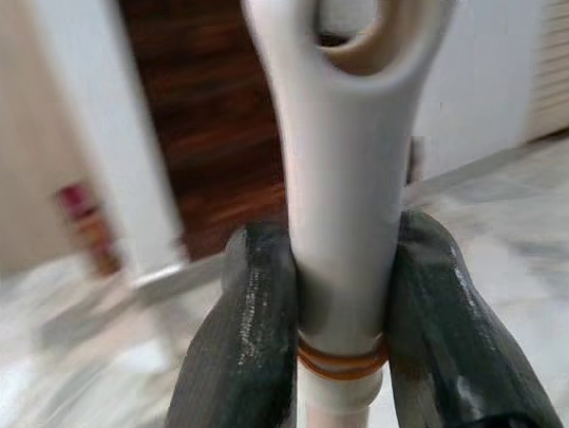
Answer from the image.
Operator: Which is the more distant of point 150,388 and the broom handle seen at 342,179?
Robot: point 150,388
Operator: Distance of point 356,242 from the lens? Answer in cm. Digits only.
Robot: 7.4
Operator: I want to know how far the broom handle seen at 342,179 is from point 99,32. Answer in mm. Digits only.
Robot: 1086
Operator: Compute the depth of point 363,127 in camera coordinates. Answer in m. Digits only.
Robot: 0.063
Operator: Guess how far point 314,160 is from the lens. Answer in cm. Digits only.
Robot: 6.8
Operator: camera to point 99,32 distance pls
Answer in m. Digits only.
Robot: 0.986
